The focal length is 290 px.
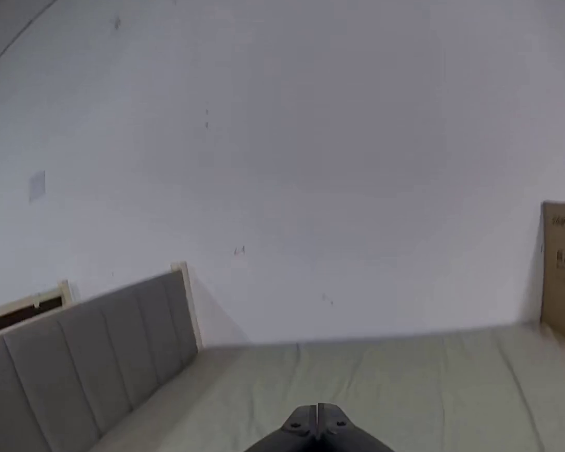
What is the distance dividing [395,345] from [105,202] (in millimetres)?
1473

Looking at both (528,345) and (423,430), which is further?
(528,345)

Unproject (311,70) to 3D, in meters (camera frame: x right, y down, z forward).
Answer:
(0.099, -0.627, 1.091)

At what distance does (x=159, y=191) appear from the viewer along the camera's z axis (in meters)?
1.26

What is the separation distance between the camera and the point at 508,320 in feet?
3.03

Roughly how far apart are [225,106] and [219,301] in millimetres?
818

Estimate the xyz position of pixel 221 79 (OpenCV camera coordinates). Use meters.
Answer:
(-0.267, -0.638, 1.181)

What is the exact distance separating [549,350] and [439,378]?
432mm

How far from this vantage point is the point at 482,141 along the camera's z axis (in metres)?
0.94

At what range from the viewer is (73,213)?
4.628 feet

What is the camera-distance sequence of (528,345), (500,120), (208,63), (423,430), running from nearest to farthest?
(423,430), (528,345), (500,120), (208,63)

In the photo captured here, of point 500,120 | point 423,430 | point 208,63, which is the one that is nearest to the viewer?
point 423,430

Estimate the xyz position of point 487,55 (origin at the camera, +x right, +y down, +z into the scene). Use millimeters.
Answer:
(795, -758, 909)

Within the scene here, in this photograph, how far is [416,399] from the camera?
58.9 centimetres

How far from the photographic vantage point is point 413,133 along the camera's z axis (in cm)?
101.0

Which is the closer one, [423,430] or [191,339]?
[423,430]

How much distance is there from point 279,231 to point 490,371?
34.56 inches

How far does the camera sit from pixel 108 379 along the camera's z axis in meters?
0.66

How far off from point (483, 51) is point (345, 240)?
3.304 ft

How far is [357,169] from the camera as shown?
1066 millimetres

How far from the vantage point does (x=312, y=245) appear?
43.76 inches

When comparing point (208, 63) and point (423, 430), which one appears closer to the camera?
point (423, 430)

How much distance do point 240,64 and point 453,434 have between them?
4.722ft
